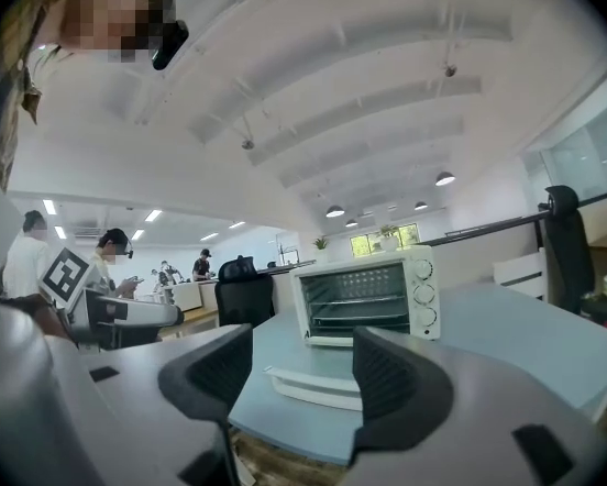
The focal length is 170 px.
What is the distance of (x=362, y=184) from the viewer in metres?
4.88

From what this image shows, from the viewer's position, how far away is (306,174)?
14.415 ft

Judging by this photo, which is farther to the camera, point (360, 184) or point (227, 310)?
point (360, 184)

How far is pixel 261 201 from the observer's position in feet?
13.16

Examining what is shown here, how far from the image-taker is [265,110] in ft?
7.79

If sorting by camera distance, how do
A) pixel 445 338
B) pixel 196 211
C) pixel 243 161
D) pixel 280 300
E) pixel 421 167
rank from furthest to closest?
pixel 421 167
pixel 243 161
pixel 196 211
pixel 280 300
pixel 445 338

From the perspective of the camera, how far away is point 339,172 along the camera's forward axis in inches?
172.13

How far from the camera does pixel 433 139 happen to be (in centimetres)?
308.3

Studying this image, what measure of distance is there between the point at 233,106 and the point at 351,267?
117.72 inches

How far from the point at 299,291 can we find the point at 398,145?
4541 mm

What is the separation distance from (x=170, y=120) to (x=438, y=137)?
5.53 metres

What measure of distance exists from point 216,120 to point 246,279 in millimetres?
2750

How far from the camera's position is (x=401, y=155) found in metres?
3.71

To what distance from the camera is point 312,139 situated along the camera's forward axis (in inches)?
129.24

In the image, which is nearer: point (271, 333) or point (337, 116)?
point (271, 333)

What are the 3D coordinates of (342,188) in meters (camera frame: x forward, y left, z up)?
(5.089, -1.240, 1.735)

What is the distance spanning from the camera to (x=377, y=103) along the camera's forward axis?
2.49 m

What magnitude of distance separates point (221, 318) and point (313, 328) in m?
0.92

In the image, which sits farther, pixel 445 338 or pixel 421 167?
pixel 421 167

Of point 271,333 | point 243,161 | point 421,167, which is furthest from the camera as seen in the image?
point 421,167

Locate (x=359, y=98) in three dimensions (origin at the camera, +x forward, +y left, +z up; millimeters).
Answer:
(2384, -1006, 2619)

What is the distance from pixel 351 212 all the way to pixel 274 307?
18.587 ft

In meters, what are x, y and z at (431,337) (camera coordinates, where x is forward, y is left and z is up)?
(0.337, -0.338, -0.245)
